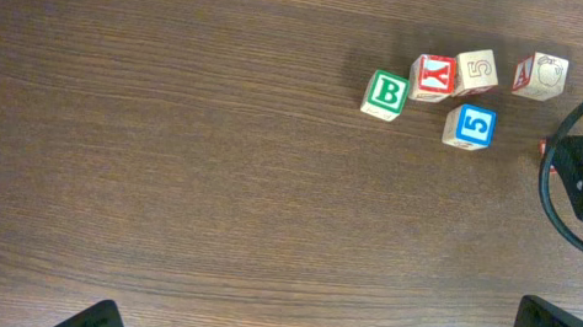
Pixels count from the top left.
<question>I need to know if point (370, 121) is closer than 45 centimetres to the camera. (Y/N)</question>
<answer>Y</answer>
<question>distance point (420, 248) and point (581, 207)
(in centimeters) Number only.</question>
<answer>12.7</answer>
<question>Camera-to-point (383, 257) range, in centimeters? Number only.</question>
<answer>34.2</answer>
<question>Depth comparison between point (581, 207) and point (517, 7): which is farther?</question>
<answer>point (517, 7)</answer>
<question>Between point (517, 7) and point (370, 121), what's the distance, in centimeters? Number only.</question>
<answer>17.5</answer>
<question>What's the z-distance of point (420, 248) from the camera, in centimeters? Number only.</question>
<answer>34.2</answer>
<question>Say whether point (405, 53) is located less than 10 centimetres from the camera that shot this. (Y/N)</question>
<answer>N</answer>
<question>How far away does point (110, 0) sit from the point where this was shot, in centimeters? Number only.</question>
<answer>36.5</answer>
